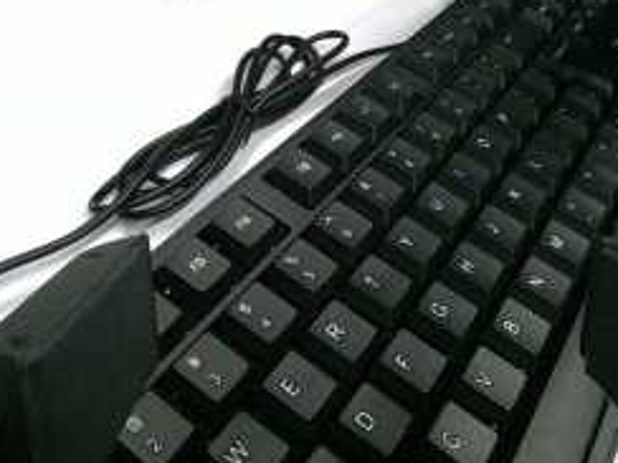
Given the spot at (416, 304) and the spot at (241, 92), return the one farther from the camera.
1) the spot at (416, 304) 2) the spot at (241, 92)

2) the spot at (241, 92)

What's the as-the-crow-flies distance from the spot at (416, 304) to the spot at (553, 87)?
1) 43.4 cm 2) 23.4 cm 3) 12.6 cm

3) 12.6 cm

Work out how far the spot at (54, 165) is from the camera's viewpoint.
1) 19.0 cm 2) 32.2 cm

1) 19.0 cm

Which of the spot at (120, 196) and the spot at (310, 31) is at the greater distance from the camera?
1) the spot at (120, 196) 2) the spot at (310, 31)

2) the spot at (310, 31)

